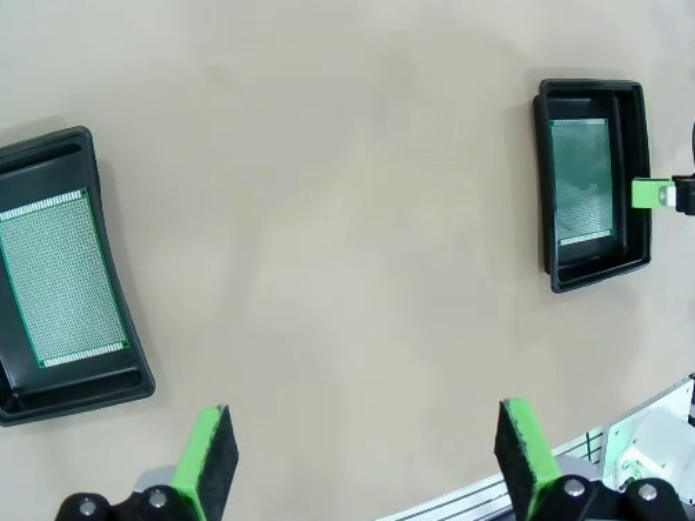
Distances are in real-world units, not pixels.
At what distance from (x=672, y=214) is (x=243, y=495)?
1.813ft

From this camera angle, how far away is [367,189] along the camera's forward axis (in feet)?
1.253

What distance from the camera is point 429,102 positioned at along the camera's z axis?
384mm

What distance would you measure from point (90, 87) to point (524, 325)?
42.4cm

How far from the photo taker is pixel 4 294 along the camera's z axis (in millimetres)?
307

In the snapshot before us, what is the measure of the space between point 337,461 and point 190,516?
13.77 inches

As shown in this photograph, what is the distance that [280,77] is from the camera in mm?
346

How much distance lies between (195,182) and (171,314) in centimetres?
9.9

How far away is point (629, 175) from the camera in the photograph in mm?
450

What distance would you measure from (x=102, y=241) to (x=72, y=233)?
38mm

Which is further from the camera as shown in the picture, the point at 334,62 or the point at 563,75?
the point at 563,75

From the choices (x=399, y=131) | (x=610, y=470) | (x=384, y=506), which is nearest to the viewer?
(x=399, y=131)

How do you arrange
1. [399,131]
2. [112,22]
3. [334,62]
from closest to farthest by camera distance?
[112,22] → [334,62] → [399,131]

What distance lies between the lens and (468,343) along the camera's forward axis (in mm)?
436

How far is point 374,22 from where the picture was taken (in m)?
0.359

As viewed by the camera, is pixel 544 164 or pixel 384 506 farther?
pixel 384 506

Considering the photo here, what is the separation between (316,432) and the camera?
40.6cm

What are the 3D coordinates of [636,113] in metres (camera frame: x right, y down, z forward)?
(0.289, -0.148, 0.425)

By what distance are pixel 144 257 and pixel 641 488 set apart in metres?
0.332

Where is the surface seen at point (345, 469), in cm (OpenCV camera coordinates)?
(-0.3, 18.8, 42.1)

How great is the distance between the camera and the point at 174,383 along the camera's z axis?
36.2cm

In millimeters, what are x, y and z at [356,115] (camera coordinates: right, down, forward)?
(6, -111, 369)
